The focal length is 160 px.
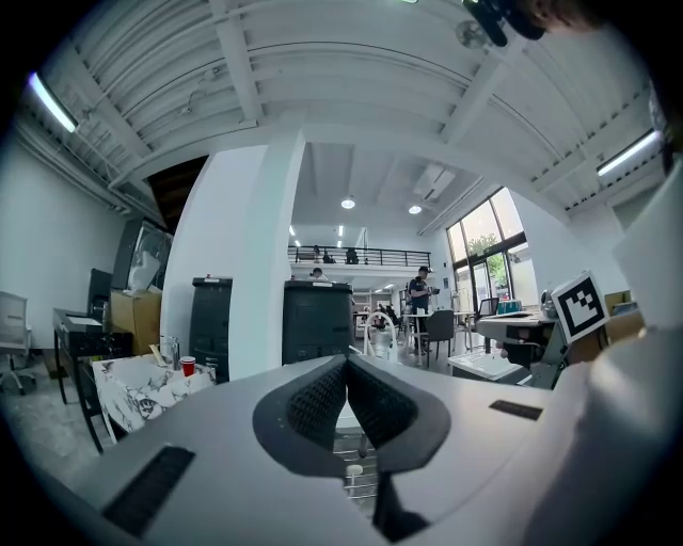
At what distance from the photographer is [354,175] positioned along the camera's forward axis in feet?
16.52

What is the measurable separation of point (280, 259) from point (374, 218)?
254.50 inches

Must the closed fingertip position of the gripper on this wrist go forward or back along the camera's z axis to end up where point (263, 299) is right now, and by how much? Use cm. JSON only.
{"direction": "forward", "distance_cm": 62.5}

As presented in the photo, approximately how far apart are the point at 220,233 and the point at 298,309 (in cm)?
103.2

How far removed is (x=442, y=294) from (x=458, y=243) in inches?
87.12

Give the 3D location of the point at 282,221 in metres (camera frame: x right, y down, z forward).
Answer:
(-0.359, -0.317, 0.888)

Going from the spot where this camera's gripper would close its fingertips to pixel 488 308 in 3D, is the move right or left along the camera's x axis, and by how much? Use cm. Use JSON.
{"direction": "right", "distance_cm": 280.1}

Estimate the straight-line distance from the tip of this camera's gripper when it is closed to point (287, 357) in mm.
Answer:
1034

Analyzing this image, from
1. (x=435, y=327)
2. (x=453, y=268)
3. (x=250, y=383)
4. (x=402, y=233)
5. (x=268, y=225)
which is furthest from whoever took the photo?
(x=402, y=233)

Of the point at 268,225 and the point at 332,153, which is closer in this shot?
the point at 268,225

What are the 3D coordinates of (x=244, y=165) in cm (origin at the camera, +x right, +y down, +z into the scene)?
(-102.8, -114.6, 134.0)

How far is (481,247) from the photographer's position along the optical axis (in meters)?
4.49

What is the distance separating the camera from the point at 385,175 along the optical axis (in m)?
4.93

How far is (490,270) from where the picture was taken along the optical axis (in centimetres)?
414.8

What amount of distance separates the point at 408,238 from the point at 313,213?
4.32 metres

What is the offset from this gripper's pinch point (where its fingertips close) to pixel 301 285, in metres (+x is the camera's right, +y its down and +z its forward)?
(-0.279, 0.013, 0.911)

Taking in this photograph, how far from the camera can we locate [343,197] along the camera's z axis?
6.17 metres

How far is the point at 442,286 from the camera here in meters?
6.11

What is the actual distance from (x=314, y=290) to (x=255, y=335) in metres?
0.49

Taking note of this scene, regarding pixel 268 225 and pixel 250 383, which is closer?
pixel 250 383

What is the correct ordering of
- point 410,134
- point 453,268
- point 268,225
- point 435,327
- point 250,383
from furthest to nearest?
point 453,268
point 435,327
point 410,134
point 268,225
point 250,383

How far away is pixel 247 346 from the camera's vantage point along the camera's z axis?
678 mm

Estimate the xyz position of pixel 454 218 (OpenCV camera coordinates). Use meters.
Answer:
(4.518, -2.337, 5.630)

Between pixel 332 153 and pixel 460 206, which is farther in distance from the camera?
pixel 460 206

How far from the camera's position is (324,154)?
4203mm

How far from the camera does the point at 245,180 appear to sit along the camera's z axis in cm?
132.2

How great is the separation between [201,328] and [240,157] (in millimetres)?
1742
